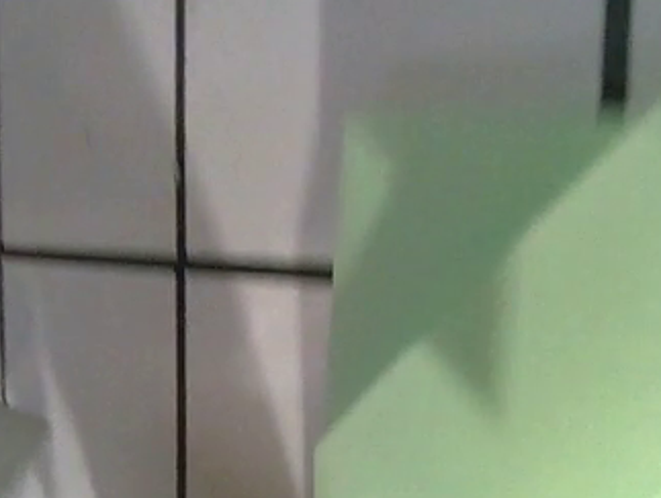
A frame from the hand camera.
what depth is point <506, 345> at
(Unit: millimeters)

about 121 mm

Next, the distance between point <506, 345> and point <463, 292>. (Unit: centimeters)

about 1.1 cm

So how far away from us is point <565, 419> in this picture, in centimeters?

about 11.4 cm

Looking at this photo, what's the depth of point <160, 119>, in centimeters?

about 18.7 cm

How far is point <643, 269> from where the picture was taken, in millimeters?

about 107 mm

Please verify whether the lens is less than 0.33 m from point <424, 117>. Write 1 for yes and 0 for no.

1

